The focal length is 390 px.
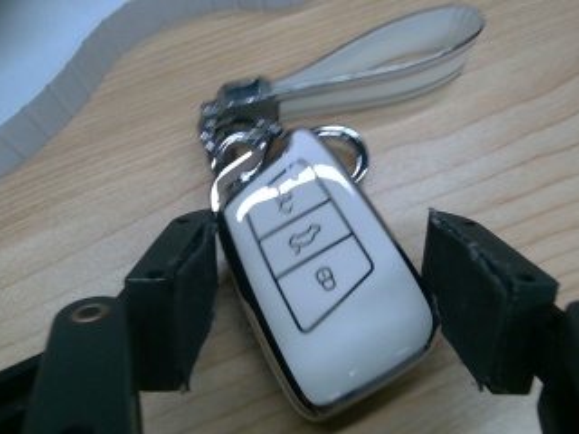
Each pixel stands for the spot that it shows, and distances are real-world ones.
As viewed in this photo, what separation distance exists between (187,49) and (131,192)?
0.200 ft

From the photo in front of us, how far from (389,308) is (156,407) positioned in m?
0.06

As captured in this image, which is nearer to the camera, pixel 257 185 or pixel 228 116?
pixel 257 185

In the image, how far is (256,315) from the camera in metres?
0.08

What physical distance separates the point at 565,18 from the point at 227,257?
160mm

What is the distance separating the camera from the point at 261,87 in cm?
12.2

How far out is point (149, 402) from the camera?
0.314ft

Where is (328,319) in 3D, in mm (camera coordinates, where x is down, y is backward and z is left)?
(22, -86, -8)

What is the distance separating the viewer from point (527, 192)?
0.12 m

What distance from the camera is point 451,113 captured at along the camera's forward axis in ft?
0.44

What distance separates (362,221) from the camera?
8.6 centimetres

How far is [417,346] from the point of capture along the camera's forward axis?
0.265 feet

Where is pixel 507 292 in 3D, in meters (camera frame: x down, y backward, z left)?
(0.013, -0.066, -0.036)

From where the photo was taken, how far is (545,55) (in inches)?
5.67

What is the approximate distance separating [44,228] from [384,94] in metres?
0.12

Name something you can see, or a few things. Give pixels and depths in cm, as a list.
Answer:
- car key fob (324, 290): 8.1 cm

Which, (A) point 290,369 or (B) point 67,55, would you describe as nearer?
(A) point 290,369

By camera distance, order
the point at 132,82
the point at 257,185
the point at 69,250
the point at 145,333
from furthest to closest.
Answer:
1. the point at 132,82
2. the point at 69,250
3. the point at 257,185
4. the point at 145,333
